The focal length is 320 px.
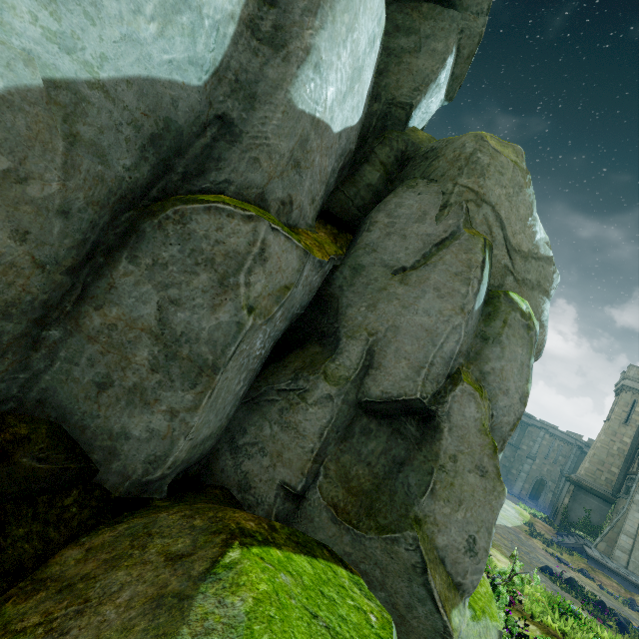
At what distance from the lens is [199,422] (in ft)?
12.1

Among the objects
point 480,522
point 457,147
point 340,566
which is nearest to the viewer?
point 340,566

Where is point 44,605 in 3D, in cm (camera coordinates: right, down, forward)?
(-198, 206, 230)

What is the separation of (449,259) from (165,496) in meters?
5.24

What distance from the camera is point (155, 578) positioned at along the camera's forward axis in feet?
7.66

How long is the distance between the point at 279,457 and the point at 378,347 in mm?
2169

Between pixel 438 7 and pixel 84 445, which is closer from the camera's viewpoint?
pixel 84 445

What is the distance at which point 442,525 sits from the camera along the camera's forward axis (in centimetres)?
397

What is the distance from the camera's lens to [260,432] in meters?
4.78

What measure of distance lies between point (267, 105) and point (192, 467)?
493cm

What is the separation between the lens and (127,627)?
2021 mm

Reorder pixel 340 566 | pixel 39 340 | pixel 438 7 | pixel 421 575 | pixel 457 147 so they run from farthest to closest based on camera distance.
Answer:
pixel 438 7 > pixel 457 147 > pixel 421 575 > pixel 39 340 > pixel 340 566

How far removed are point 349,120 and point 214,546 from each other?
22.7 feet

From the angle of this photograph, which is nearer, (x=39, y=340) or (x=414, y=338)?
(x=39, y=340)

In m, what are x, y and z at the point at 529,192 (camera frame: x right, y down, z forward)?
(3.98, -2.41, 6.05)

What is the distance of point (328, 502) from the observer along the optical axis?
4.36 m

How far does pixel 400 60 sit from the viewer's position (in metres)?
7.24

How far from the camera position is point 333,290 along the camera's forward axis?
5762mm

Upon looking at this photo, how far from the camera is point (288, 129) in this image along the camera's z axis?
4.32 metres

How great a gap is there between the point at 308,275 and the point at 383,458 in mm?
2969

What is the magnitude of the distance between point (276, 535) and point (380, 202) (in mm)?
6218

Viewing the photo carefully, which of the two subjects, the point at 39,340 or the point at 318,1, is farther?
the point at 318,1

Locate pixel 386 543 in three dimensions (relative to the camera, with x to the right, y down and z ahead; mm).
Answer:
(830, 2760, 3934)
